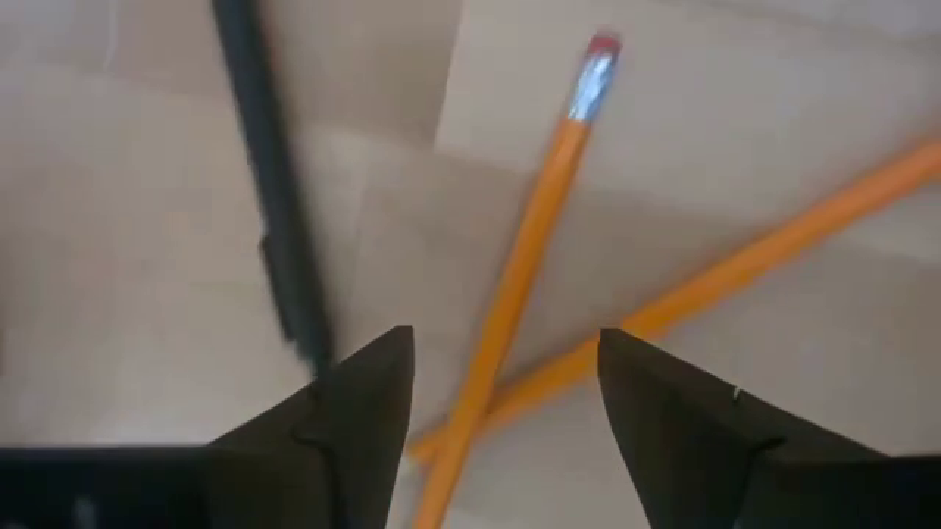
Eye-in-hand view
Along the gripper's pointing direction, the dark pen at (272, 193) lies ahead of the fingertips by 3 cm.
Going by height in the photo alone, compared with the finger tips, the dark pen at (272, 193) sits higher.
